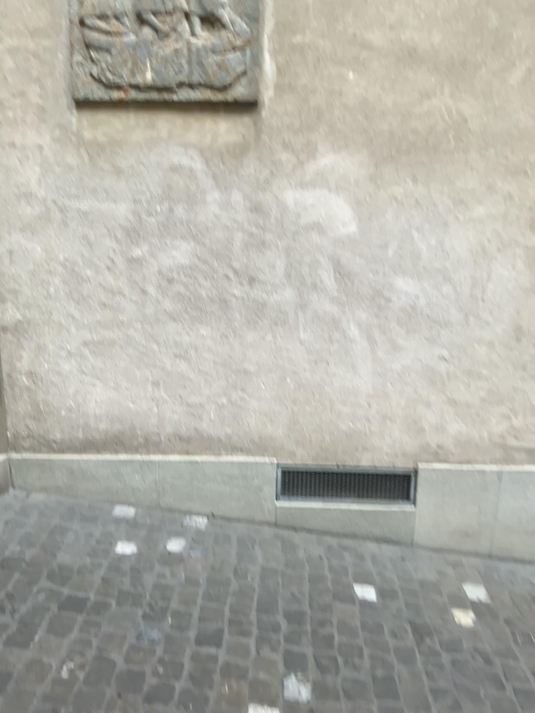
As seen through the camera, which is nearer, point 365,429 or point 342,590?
point 342,590

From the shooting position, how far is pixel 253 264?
262cm

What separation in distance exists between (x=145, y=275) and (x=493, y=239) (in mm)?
1539

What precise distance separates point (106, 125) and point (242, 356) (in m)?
1.16

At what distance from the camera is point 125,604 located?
7.52 feet

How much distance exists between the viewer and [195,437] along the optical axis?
2.81 m

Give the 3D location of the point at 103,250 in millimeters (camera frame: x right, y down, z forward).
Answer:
(-730, -438, 2639)

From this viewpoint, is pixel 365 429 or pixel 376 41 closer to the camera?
pixel 376 41

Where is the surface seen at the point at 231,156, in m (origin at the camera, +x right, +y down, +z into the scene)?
(-0.15, -0.83, 2.53)

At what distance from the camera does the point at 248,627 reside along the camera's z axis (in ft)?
7.44

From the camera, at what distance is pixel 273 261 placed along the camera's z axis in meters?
2.62

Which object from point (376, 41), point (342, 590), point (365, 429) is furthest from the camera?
point (365, 429)

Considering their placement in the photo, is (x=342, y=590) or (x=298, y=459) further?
(x=298, y=459)

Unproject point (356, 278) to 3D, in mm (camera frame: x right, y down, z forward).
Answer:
(401, -311, 2621)

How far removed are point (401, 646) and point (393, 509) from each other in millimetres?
669

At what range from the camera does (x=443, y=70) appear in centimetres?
243

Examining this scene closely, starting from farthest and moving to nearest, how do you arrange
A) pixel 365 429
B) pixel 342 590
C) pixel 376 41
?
1. pixel 365 429
2. pixel 342 590
3. pixel 376 41

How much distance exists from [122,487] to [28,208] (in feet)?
4.48

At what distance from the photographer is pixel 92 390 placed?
278 centimetres

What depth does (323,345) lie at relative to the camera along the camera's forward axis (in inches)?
106

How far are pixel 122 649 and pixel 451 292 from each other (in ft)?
6.34

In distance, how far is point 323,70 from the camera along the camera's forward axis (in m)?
2.44

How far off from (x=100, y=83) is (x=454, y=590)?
107 inches
